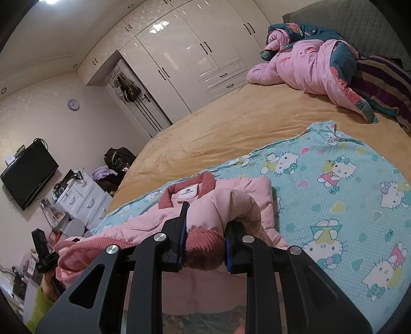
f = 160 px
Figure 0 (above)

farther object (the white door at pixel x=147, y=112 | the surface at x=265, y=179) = The white door at pixel x=147, y=112.
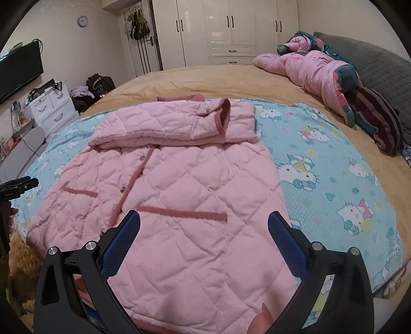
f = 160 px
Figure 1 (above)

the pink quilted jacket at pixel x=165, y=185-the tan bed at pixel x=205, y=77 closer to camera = The pink quilted jacket.
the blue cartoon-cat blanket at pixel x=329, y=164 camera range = 0.3 m.
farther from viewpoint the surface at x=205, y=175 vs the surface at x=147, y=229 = The surface at x=205, y=175.
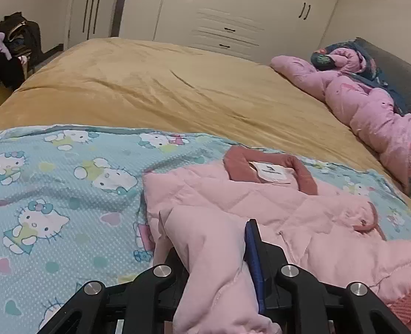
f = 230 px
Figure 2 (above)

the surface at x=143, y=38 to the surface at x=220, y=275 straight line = 2.6 m.
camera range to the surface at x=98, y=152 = 0.5 m.
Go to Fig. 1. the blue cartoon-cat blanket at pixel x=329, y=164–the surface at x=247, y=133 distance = 0.2 m.
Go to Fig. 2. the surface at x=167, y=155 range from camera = 0.5 m.
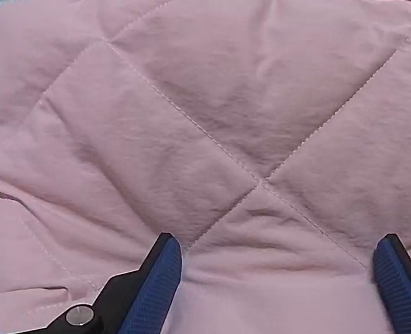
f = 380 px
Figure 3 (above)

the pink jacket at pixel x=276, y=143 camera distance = 0.1 m.
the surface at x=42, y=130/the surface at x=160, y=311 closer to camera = The surface at x=160, y=311.
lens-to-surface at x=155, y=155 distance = 0.1 m.
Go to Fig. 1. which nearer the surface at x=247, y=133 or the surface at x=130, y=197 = The surface at x=130, y=197.
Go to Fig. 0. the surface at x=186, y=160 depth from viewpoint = 0.8 m.
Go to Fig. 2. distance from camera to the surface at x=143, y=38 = 2.1 m.
